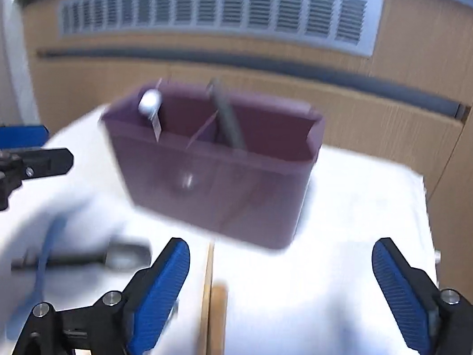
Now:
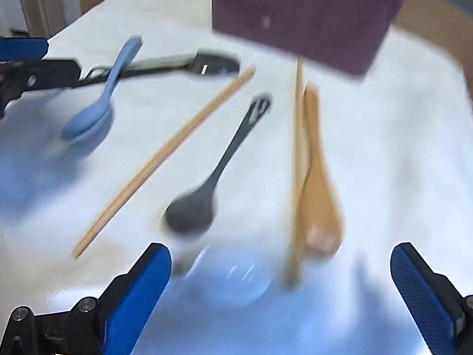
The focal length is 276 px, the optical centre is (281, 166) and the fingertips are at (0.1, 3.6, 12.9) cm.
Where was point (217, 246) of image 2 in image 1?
out of view
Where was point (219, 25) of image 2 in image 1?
[134, 199]
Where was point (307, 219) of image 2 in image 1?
out of view
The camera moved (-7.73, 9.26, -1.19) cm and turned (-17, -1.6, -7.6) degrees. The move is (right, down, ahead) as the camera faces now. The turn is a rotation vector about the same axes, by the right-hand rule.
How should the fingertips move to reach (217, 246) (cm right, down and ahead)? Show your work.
In image 1: out of view, so can't triangulate
Estimated depth ~ 15.0 cm
Right of the camera ~ -3.6 cm
Down from the camera ~ 4.6 cm
Offset = (right, down, depth) - fingertips = (-3.6, 4.6, 15.0) - (0.1, 3.6, 12.9) = (-3.7, 1.0, 2.1) cm
Would closing now pinch that exact spot? no
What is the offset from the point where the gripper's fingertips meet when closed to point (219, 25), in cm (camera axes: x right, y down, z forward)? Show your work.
In image 1: (134, 199)
Lens distortion: too large to triangulate
Estimated depth ~ 26.8 cm
Right of the camera ~ -6.7 cm
Down from the camera ~ -15.4 cm
Offset = (right, down, depth) - fingertips = (-6.7, -15.4, 26.8) - (0.1, 3.6, 12.9) = (-6.8, -19.0, 13.9) cm
Would closing now pinch that exact spot? no
